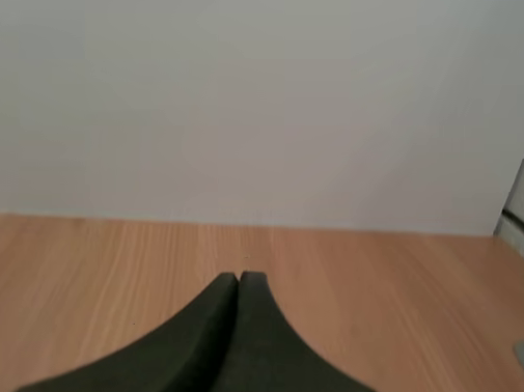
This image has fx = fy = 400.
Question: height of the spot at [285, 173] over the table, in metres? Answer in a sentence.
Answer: Relative to the table, the height of the spot at [285, 173] is 0.108 m.

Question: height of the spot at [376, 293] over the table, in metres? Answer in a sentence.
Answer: Measured up from the table, the spot at [376, 293] is at 0.000 m.

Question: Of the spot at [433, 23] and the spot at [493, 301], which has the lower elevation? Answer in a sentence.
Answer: Of the spot at [433, 23] and the spot at [493, 301], the spot at [493, 301] is lower.

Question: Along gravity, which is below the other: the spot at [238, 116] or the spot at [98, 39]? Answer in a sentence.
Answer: Of the spot at [238, 116] and the spot at [98, 39], the spot at [238, 116] is lower.

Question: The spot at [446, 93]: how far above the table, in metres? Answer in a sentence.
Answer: The spot at [446, 93] is 0.252 m above the table.

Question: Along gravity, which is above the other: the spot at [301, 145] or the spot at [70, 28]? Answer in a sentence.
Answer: Of the spot at [301, 145] and the spot at [70, 28], the spot at [70, 28] is higher.

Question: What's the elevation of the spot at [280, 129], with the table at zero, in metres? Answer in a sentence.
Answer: The spot at [280, 129] is 0.171 m above the table.

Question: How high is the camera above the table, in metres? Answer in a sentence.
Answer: The camera is 0.286 m above the table.

